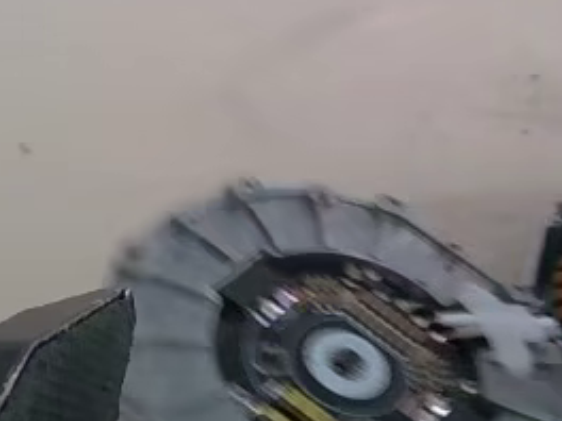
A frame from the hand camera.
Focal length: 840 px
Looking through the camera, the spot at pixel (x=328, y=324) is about 0.154 m away.
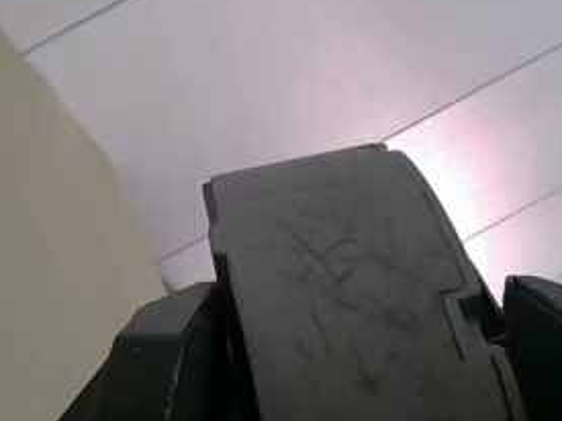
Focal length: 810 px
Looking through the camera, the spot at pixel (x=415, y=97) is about 0.880 m away.
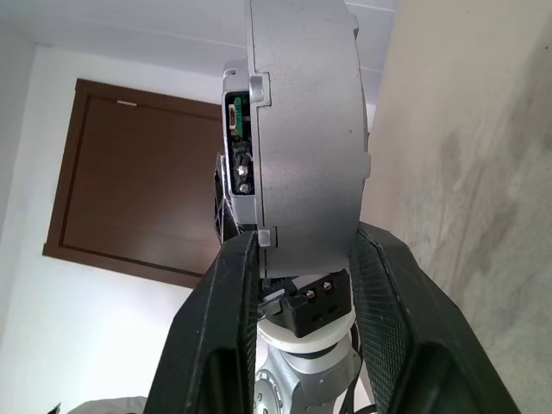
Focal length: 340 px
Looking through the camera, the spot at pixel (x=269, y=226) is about 0.091 m away.
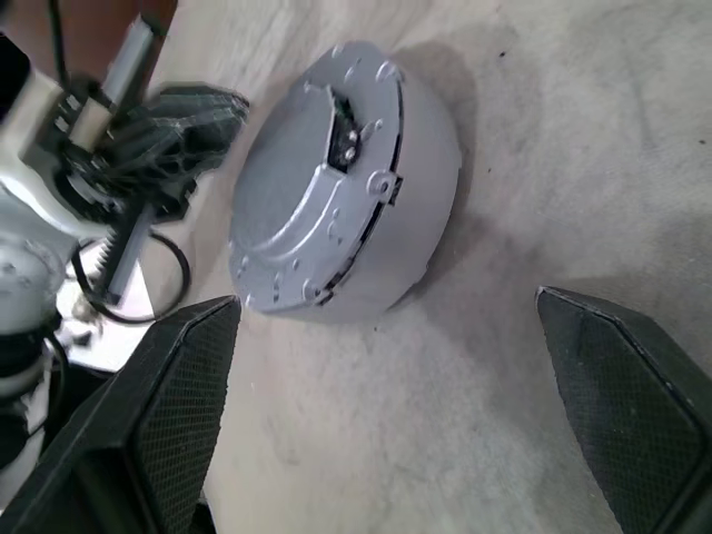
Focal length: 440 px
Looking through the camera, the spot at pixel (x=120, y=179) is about 0.158 m away.
